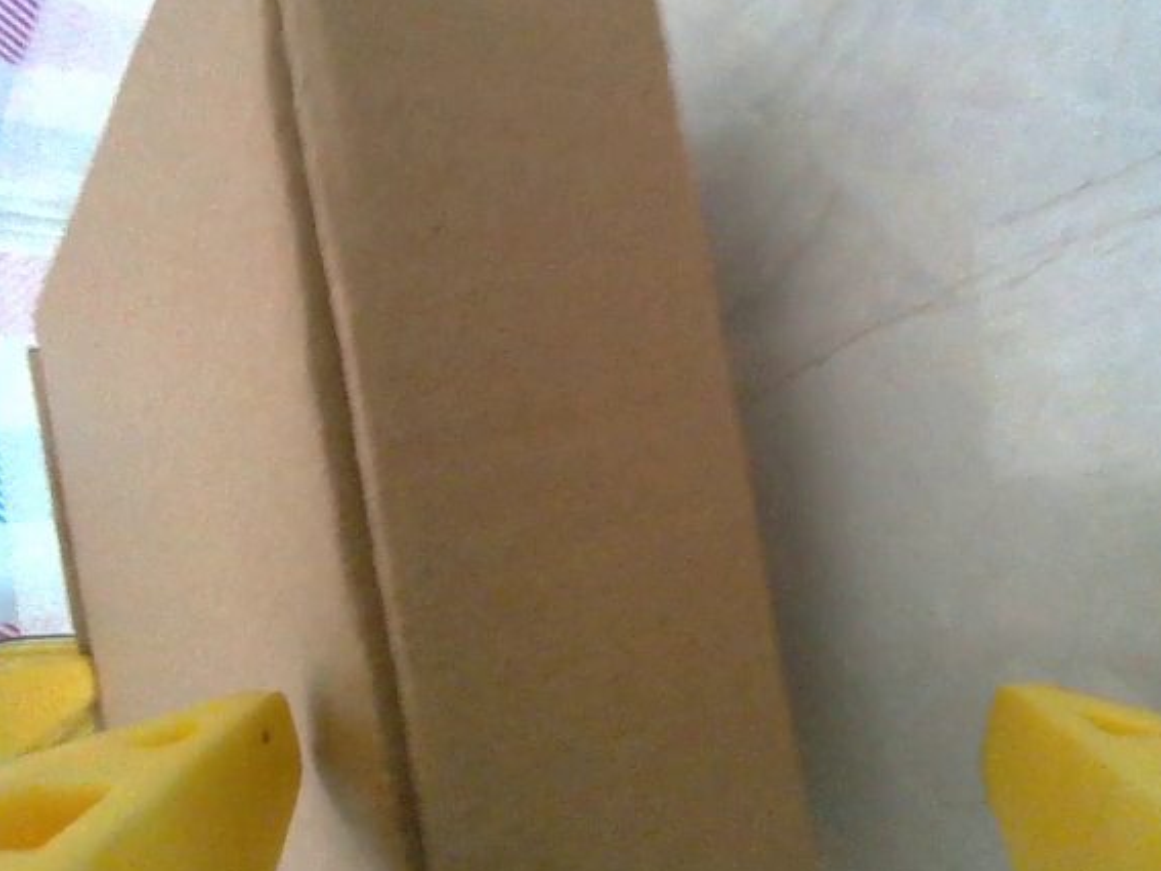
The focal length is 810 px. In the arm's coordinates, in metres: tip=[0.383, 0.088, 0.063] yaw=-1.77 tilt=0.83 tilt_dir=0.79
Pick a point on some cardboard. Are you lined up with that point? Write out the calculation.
Cardboard: at (396, 435)
Spot straight below the gripper: (638, 730)
Error right in the image ≈ -0.019 m
Error up in the image ≈ 0.035 m
Image right, in the arm's axes = (cos(yaw), sin(yaw)) = (cos(-1.77), sin(-1.77)) = (-0.198, -0.980)
Image up, in the arm's axes = (-sin(yaw), cos(yaw)) = (0.980, -0.198)
Move = error right × image right + error up × image up = -0.019 × (-0.198, -0.980) + 0.035 × (0.980, -0.198) = (0.038, 0.012) m
New position = tip + move = (0.383, 0.088) + (0.038, 0.012) = (0.421, 0.100) m
Distance to move = √(0.038² + 0.012²) = 0.040 m
Lined up (within 0.02 m)? 0.040 ≥ 0.02, so no
